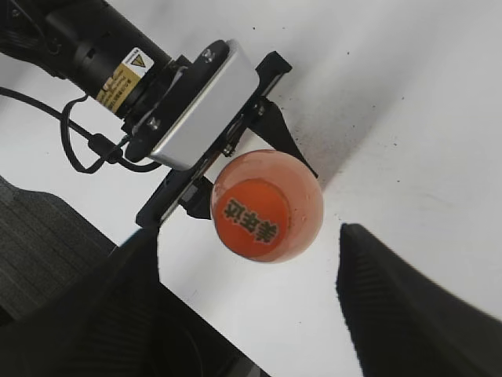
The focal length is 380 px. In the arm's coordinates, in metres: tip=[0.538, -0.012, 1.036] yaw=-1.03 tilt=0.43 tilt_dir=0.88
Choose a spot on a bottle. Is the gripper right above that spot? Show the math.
Bottle: pixel (267, 208)
Going straight down, the gripper lands at: (257, 241)
Gap right in the image ≈ 0.004 m
Gap up in the image ≈ 0.013 m
Image right, in the arm's axes = (cos(yaw), sin(yaw)) = (cos(-1.03), sin(-1.03)) = (0.515, -0.857)
Image up, in the arm's axes = (-sin(yaw), cos(yaw)) = (0.857, 0.515)
Move = gap right * image right + gap up * image up = 0.004 * (0.515, -0.857) + 0.013 * (0.857, 0.515) = (0.013, 0.003) m
Target = tip + move = (0.538, -0.012) + (0.013, 0.003) = (0.551, -0.009) m
Distance to move = sqrt(0.013^2 + 0.003^2) = 0.013 m
Lined up (within 0.02 m)? 0.013 < 0.02, so yes
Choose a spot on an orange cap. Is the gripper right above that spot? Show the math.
Orange cap: pixel (252, 212)
Going straight down, the gripper lands at: (257, 241)
Gap right in the image ≈ -0.001 m
Gap up in the image ≈ 0.011 m
Image right, in the arm's axes = (cos(yaw), sin(yaw)) = (cos(-1.03), sin(-1.03)) = (0.515, -0.857)
Image up, in the arm's axes = (-sin(yaw), cos(yaw)) = (0.857, 0.515)
Move = gap right * image right + gap up * image up = -0.001 * (0.515, -0.857) + 0.011 * (0.857, 0.515) = (0.009, 0.007) m
Target = tip + move = (0.538, -0.012) + (0.009, 0.007) = (0.547, -0.005) m
Distance to move = sqrt(0.009^2 + 0.007^2) = 0.011 m
Lined up (within 0.02 m)? 0.011 < 0.02, so yes
